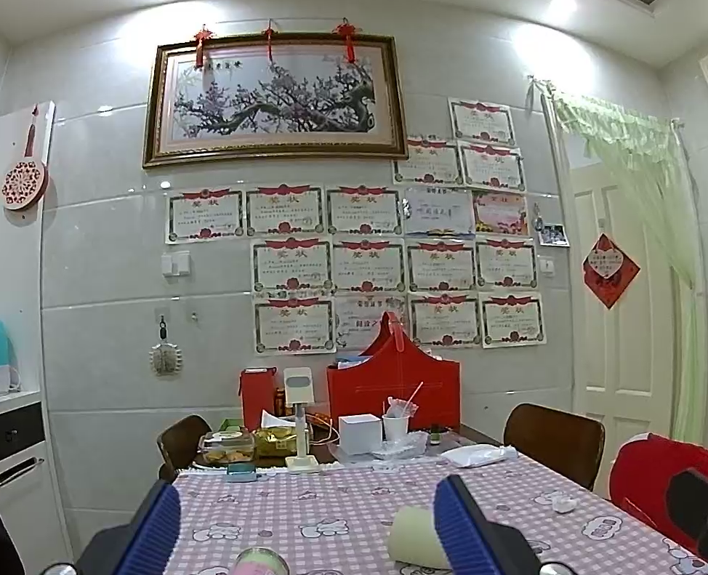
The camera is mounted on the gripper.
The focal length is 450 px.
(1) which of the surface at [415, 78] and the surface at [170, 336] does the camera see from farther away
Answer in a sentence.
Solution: I think the surface at [415, 78].
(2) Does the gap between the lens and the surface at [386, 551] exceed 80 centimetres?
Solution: no
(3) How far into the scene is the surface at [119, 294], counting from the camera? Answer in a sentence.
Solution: I'd estimate 143 centimetres.
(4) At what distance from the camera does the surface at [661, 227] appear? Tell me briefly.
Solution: 176 centimetres, roughly.
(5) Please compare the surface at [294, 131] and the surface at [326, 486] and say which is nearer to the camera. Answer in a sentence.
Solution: The surface at [326, 486] is closer.
